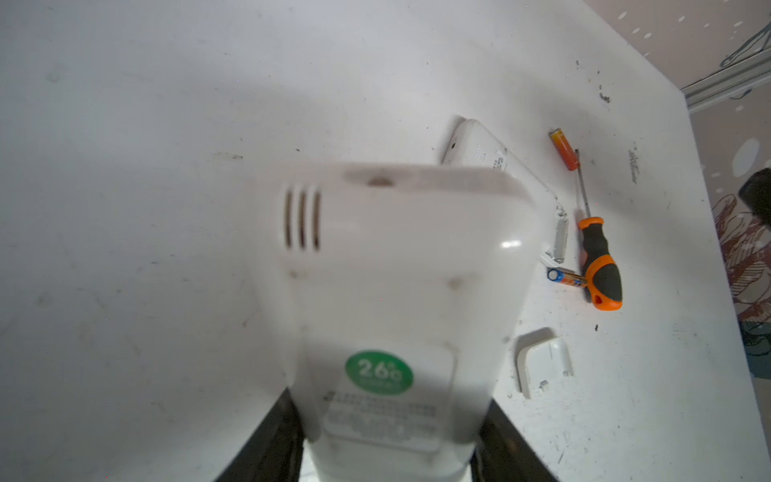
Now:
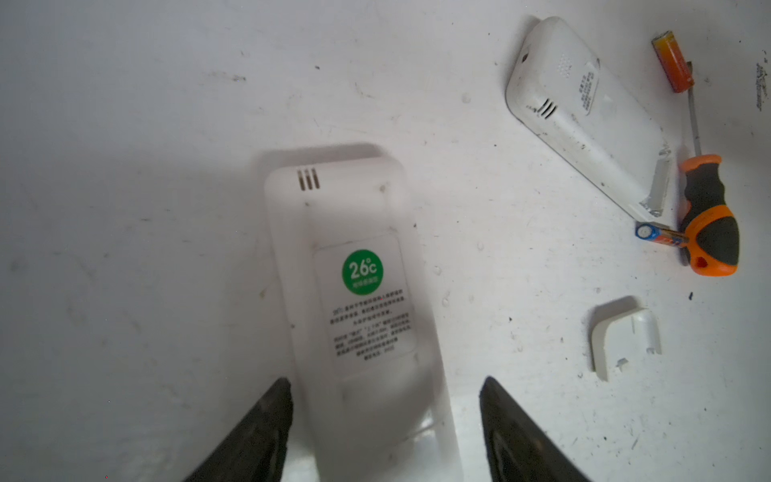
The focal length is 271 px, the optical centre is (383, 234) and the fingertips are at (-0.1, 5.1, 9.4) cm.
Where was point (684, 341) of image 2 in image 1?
[595, 365]
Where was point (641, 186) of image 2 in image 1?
[545, 239]
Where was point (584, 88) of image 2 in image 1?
[496, 169]
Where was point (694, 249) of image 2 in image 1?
[592, 289]
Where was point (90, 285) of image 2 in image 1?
[102, 316]
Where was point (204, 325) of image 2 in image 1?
[194, 350]
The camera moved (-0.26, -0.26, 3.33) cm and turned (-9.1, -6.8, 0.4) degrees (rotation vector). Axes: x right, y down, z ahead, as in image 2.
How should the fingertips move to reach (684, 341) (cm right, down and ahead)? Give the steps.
In image 1: (595, 365)
Lens distortion: small
Corrected for the turn = (595, 365) rotated by (9.1, 6.8, -0.4) degrees = (637, 324)
Parallax in x = 637 - 684 = -47 px
Pixels from centre = 637 - 383 = 254 px
Depth = (focal length * move right - pixels from centre * move ahead) / parallax = (271 * (-0.26) - 254 * 3.33) / (-47) = (-70.46 - 845.82) / (-47) = -916.28 / (-47) = 19.5 cm
Right of the camera: about 21.7 cm
Down from the camera: about 7.2 cm
From the fingertips = (right, down, depth) - fingertips = (21.7, 7.2, 19.5) - (-0.1, 5.1, 9.4) = (21.8, 2.1, 10.1) cm
Between the fingers? no
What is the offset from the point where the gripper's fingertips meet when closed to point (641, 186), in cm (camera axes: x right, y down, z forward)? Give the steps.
In image 1: (545, 239)
Lens distortion: small
Corrected for the turn = (545, 239) rotated by (9.1, 6.8, -0.4) degrees = (594, 193)
Parallax in x = 594 - 641 = -47 px
Pixels from centre = 594 - 383 = 211 px
Depth = (focal length * move right - pixels from centre * move ahead) / parallax = (271 * (-0.26) - 211 * 3.33) / (-47) = (-70.46 - 702.63) / (-47) = -773.09 / (-47) = 16.4 cm
Right of the camera = (x - centre x) * depth / focal length = (641 - 383) * 16.4 / 271 = 15.6 cm
Down from the camera = (y - centre y) * depth / focal length = (186 - 234) * 16.4 / 271 = -2.9 cm
From the fingertips = (right, down, depth) - fingertips = (15.6, -2.9, 16.4) - (-0.1, 5.1, 9.4) = (15.7, -8.0, 7.0) cm
Between the fingers? no
